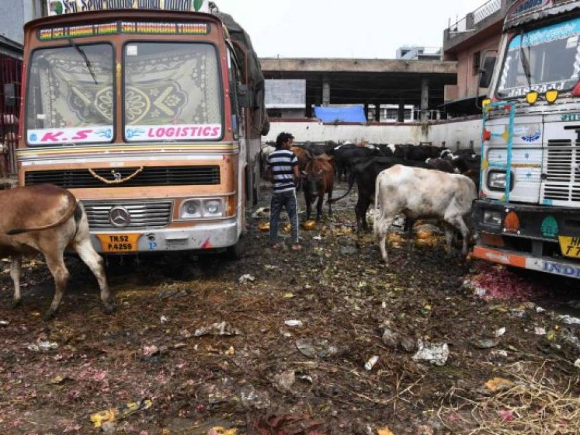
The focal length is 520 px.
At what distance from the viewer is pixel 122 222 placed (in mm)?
5551

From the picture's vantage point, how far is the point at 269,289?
19.8 ft

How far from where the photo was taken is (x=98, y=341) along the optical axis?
4594 millimetres

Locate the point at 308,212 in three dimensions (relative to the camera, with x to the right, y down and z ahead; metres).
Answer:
(0.38, -0.09, 10.65)

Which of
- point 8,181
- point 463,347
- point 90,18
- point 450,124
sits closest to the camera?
point 463,347

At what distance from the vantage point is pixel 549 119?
5.20 metres

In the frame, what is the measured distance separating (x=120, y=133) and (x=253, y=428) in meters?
3.67

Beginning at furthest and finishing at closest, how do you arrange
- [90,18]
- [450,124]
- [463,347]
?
[450,124]
[90,18]
[463,347]

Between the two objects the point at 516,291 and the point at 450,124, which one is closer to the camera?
the point at 516,291

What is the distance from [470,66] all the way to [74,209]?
1083 inches

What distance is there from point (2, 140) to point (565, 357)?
36.1ft

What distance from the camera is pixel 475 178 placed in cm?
844

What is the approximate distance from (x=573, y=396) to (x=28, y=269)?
6640mm

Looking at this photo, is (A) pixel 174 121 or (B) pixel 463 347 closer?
(B) pixel 463 347

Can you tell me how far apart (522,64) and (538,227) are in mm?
1912

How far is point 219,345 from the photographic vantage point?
14.6ft

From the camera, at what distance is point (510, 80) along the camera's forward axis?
5918 millimetres

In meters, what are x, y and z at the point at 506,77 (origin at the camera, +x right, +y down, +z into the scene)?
(2.48, -1.61, 5.97)

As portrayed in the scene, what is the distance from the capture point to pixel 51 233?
486 centimetres

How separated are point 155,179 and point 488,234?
3.71 metres

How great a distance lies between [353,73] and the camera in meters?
31.9

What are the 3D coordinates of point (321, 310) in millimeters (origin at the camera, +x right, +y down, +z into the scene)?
(319, 938, 5250)

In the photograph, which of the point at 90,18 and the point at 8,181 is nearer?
the point at 90,18
